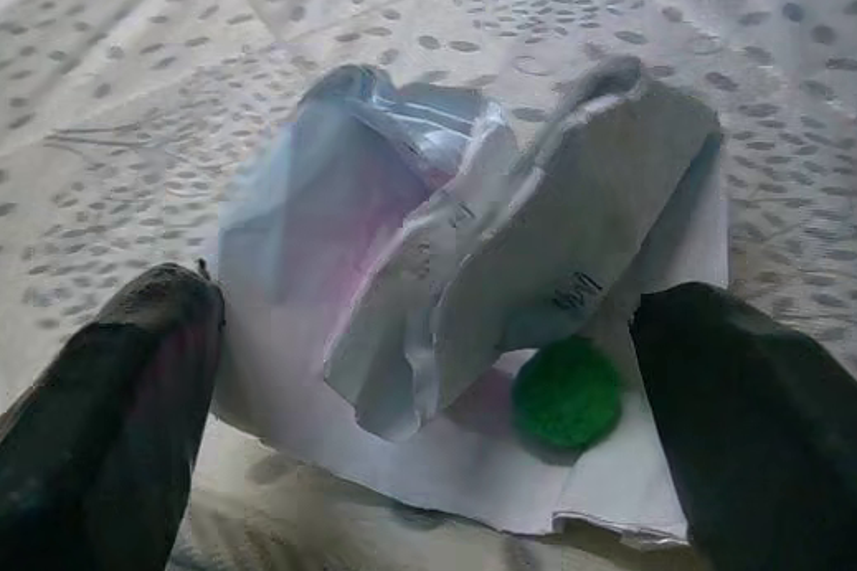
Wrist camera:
### Looking at this photo, what's the depth of the crumpled white wrapper?
10.6 centimetres

### How wide is the small green ball, so I know how far to open the claw?
1.7 centimetres

### depth from camera for the small green ball
9.9 centimetres

